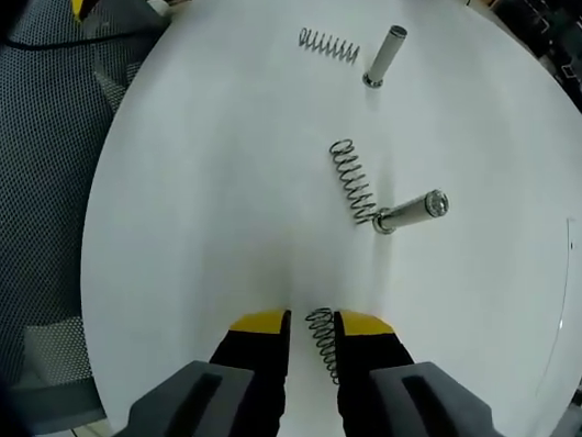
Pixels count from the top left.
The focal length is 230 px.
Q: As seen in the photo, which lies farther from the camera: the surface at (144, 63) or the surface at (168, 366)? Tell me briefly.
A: The farther one is the surface at (144, 63).
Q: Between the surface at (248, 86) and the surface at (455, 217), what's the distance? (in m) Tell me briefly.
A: About 0.185 m apart.
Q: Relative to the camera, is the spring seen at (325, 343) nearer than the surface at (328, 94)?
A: Yes.
